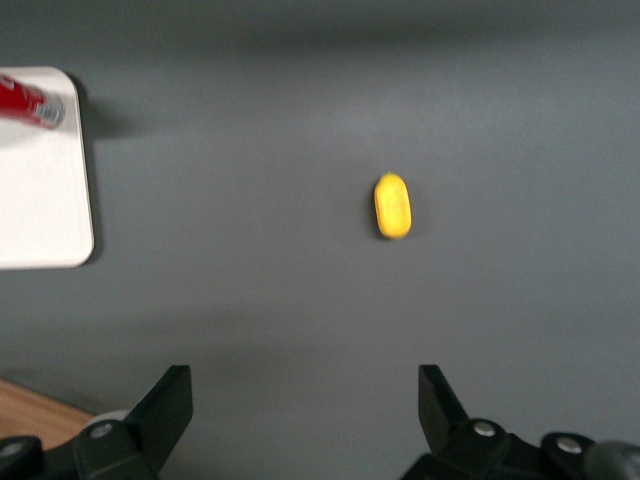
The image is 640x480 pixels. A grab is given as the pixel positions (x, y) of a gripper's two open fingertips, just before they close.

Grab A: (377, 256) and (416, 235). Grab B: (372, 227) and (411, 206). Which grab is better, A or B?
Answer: B

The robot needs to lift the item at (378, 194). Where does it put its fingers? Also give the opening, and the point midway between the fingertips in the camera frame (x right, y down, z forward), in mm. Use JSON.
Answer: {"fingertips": [[366, 210], [412, 202]], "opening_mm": 65, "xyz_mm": [90, -47, 532]}

